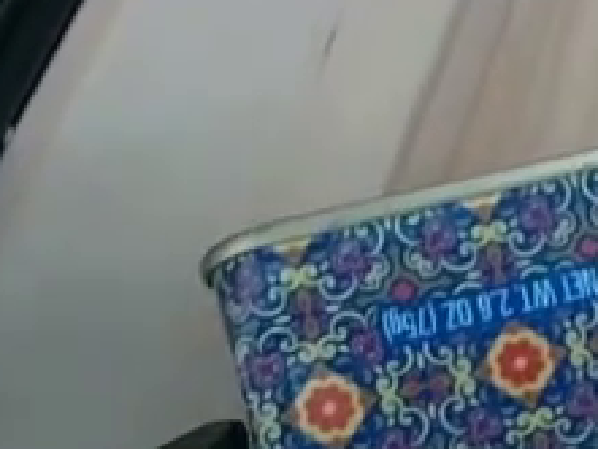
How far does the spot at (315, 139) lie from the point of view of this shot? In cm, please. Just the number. 16
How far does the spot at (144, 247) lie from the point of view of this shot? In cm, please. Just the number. 16
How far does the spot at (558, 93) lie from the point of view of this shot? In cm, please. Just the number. 16
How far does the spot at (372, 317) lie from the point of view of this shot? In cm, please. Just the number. 10
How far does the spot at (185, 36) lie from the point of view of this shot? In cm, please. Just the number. 17
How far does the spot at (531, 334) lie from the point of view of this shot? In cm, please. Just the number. 10
